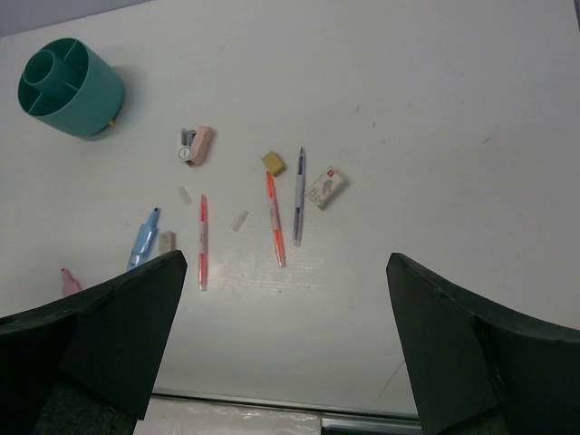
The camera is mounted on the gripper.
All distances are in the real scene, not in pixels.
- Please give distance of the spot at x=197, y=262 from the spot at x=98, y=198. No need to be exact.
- Roughly 232 mm in a straight line.
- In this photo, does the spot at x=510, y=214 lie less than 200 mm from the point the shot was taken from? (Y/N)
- N
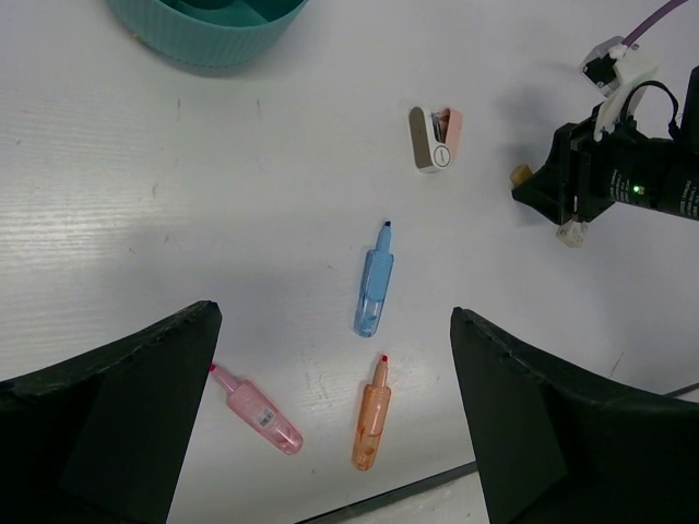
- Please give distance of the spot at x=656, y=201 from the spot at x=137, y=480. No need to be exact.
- Roughly 420 mm in a straight line.
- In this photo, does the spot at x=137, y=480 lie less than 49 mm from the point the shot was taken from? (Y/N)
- N
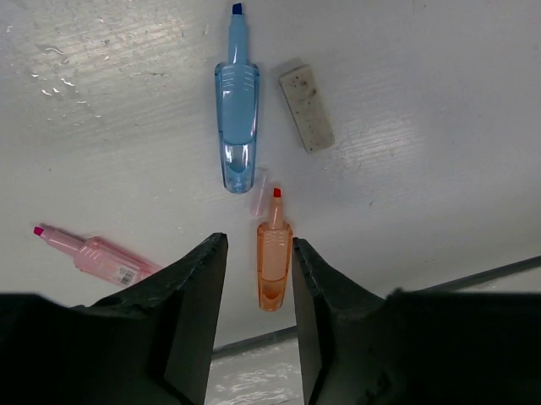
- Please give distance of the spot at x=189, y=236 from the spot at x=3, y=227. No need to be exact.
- Roughly 126 mm in a straight line.
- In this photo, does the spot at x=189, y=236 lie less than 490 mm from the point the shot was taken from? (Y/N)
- Y
